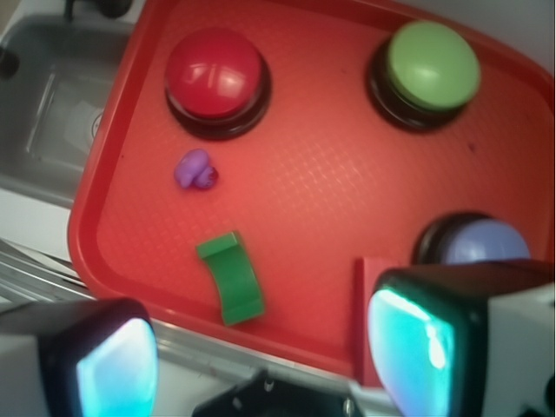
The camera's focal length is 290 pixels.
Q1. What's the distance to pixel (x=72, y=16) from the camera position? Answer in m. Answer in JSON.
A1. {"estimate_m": 0.248}

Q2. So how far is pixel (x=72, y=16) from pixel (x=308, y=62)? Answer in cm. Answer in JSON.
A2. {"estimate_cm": 22.8}

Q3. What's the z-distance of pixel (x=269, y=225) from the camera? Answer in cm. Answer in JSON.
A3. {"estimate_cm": 22.7}

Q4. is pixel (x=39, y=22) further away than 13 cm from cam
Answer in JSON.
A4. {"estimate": true}

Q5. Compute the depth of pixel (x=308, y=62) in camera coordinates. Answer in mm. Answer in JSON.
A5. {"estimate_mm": 238}

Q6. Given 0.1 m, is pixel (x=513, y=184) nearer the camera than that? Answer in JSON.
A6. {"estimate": false}

